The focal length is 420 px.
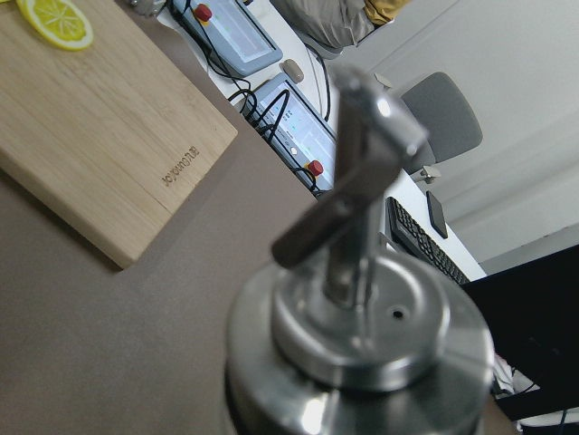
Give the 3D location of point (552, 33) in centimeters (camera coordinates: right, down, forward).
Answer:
(126.9, -88.7, 201.8)

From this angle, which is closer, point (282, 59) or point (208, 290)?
point (208, 290)

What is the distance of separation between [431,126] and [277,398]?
218.2 cm

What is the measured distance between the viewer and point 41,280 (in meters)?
0.280

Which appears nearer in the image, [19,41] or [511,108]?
[19,41]

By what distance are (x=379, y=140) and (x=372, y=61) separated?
2359 millimetres

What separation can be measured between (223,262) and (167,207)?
0.262 ft

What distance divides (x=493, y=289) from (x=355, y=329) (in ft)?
1.909

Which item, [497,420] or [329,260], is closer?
[329,260]

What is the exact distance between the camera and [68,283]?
0.293 metres

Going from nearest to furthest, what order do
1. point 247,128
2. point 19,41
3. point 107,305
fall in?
point 107,305, point 19,41, point 247,128

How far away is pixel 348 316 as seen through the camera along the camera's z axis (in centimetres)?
15.8

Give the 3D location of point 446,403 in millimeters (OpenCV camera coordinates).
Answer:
(52, 63, 141)

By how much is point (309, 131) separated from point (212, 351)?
588 millimetres

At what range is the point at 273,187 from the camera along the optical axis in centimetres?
53.1

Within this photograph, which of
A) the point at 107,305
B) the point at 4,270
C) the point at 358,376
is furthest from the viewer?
the point at 107,305

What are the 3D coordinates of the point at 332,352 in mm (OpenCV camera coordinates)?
(15, 47, 145)

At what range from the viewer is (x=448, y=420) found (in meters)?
0.137

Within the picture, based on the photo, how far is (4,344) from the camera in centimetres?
24.9

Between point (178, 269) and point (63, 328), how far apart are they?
0.108m

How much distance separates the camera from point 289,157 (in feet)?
2.386

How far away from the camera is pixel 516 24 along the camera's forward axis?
2037mm

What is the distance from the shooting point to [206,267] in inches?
15.40
